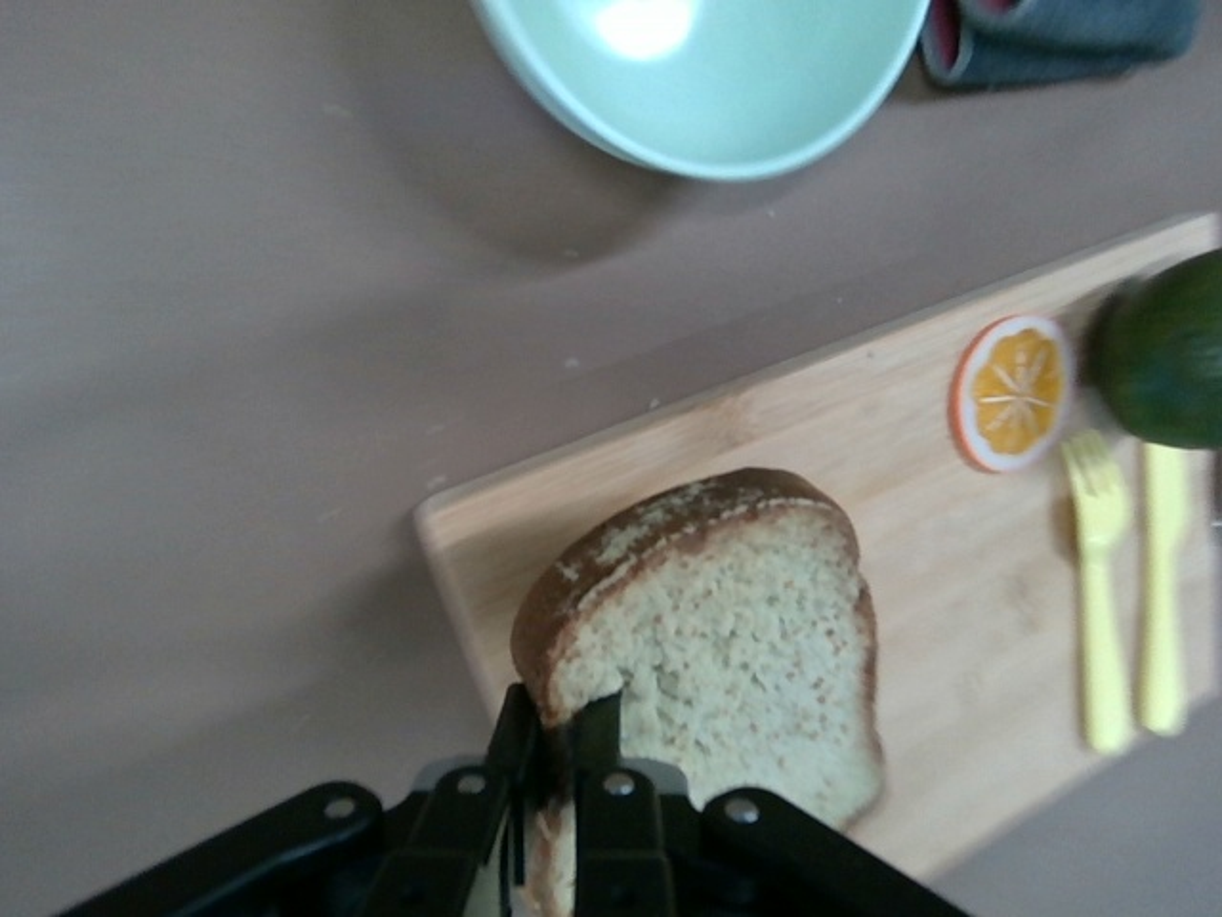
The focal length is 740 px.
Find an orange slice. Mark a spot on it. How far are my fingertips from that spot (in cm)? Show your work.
Where the fingertips would meet: pixel (566, 730), depth ≈ 16.4 cm
Orange slice: pixel (1012, 392), depth ≈ 27.0 cm
Ahead = object depth - fingertip depth = 27.0 - 16.4 = 10.6 cm
Right of the fingertips ≈ 15.7 cm
Down from the fingertips ≈ -8.5 cm
Straight-line distance = sqrt(ahead^2 + right^2 + down^2) = sqrt(10.6^2 + 15.7^2 + (-8.5)^2) = 20.8 cm
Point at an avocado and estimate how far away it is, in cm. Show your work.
Pixel: (1165, 352)
Opposite edges: (1151, 279), (1151, 442)
Size in the image = 442 - 279 = 163 px
Real size ≈ 5.7 cm
Distance from the camera = focal length * real size / size in the image = 740 * 5.7 / 163 = 25.9 cm
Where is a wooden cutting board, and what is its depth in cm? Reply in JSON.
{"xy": [917, 554], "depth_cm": 27.7}
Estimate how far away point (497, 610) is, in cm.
22.5
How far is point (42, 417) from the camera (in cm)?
18.6
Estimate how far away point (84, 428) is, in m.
0.189
